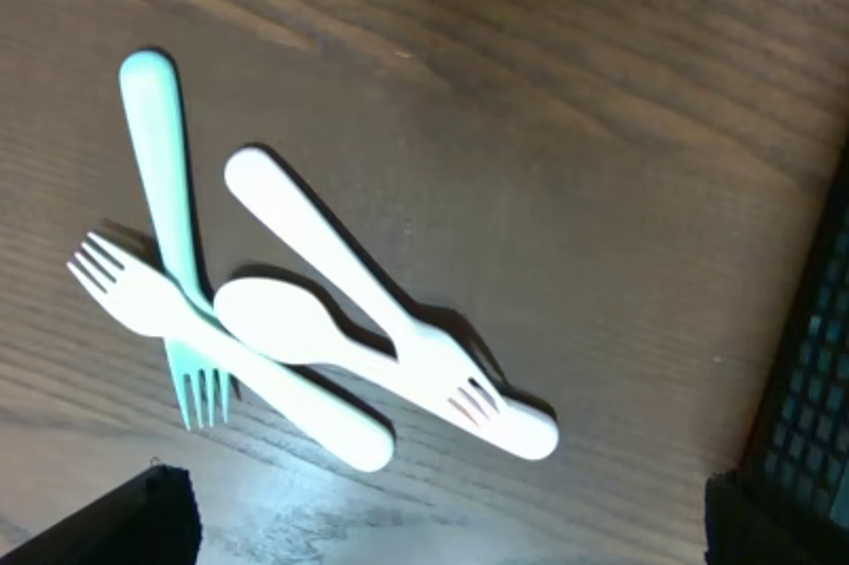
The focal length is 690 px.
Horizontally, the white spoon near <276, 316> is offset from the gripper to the left.
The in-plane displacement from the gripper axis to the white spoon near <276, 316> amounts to 71 mm left and 78 mm down.
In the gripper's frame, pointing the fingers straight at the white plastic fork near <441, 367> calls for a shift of 1 mm left and 95 mm down.
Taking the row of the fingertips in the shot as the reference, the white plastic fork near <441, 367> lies above it.
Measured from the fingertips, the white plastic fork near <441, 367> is 195 mm away.
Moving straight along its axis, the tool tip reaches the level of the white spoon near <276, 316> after 182 mm.
